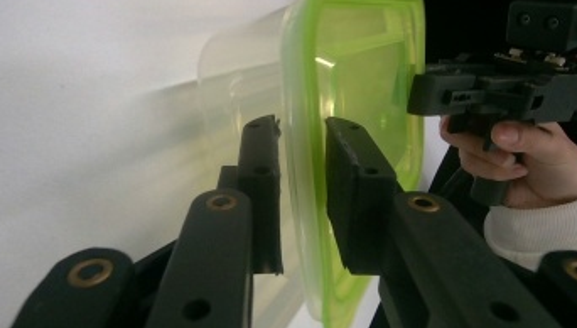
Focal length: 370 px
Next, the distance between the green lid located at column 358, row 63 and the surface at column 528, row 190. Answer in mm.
205 millimetres.

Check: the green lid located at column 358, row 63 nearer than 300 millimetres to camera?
Yes.

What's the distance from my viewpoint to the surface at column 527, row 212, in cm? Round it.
30 centimetres.

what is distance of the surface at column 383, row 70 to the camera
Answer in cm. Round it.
20 centimetres.

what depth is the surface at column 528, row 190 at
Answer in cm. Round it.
30 centimetres.

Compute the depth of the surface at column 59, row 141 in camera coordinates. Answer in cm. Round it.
10 centimetres.

